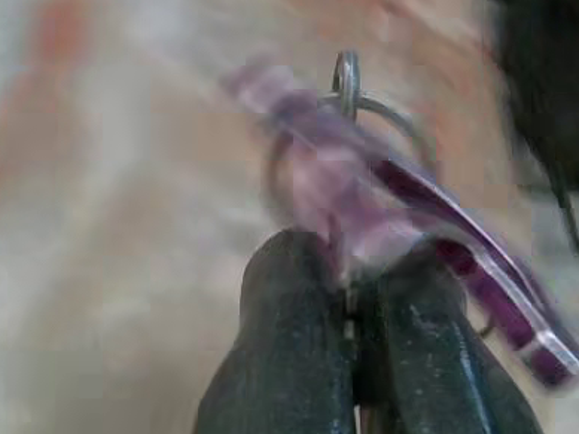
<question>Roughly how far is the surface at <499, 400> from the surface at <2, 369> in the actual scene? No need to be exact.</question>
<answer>It's about 0.14 m.</answer>
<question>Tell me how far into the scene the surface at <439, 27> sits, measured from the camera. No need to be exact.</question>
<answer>It's roughly 0.41 m from the lens.</answer>
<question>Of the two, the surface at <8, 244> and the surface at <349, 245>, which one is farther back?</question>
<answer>Farther: the surface at <8, 244></answer>
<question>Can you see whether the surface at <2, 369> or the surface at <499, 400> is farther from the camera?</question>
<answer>That would be the surface at <2, 369>.</answer>
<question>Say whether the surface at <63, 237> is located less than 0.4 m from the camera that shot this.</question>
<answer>Yes.</answer>
